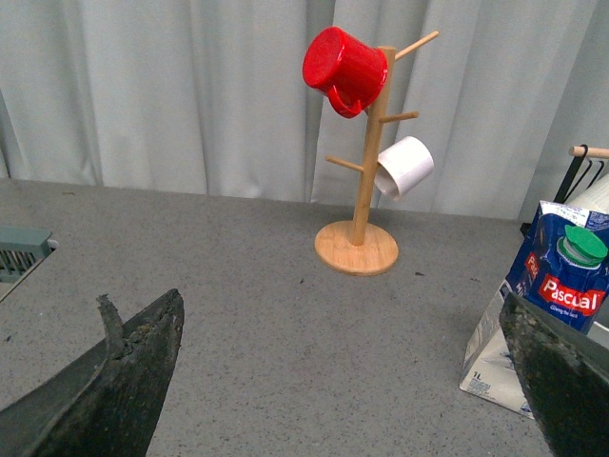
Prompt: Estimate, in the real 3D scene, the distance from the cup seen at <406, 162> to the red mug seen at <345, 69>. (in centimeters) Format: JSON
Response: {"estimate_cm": 16.6}

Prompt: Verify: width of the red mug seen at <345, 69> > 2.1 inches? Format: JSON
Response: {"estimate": true}

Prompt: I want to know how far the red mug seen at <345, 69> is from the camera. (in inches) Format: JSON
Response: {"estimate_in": 15.7}

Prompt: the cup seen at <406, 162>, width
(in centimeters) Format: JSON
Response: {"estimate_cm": 6.1}

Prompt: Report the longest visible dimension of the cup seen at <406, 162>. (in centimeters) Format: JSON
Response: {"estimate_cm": 9.0}

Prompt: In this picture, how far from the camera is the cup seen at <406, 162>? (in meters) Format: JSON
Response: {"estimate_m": 0.511}

